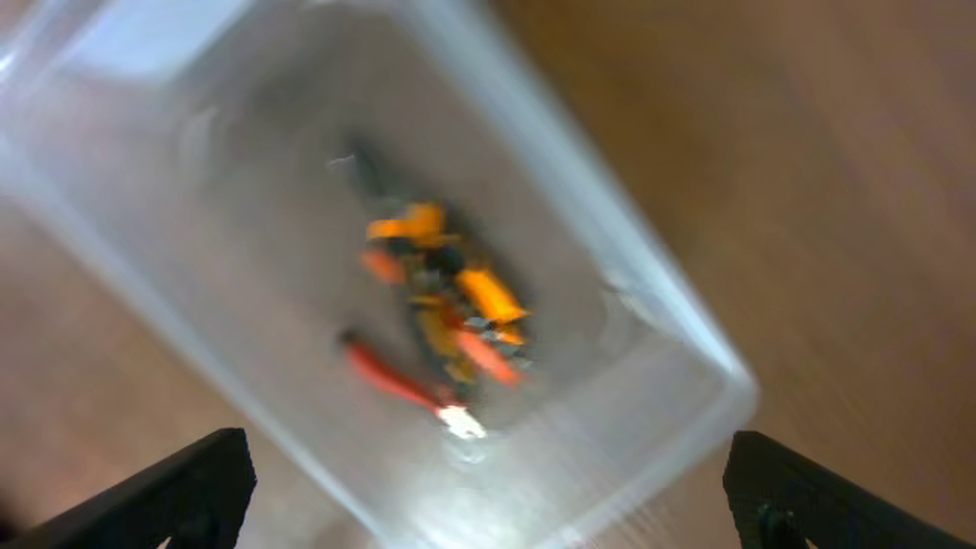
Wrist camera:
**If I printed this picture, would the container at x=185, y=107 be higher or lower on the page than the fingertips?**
Higher.

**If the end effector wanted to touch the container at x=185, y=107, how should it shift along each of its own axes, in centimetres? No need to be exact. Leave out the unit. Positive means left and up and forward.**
(+18, +4, +23)

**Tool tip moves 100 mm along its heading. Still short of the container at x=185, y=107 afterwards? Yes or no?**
Yes.

